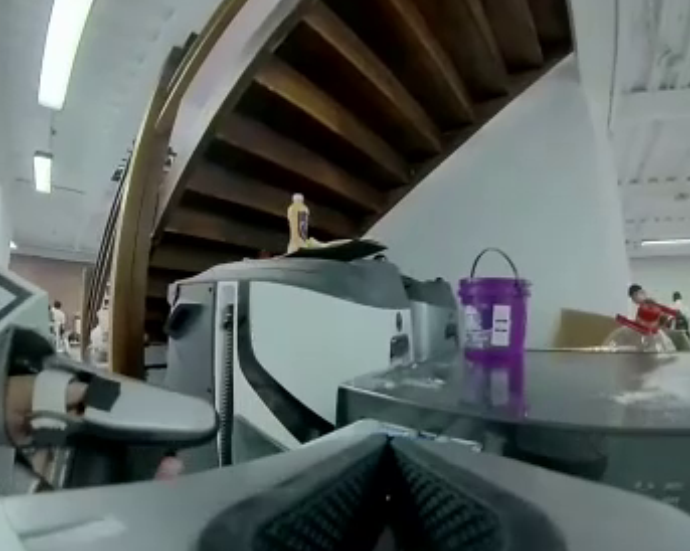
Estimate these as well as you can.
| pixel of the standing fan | No standing fan visible |
| pixel of the purple bucket | (491, 312) |
| the point at (461, 101) depth (from camera) | 148.6 cm |
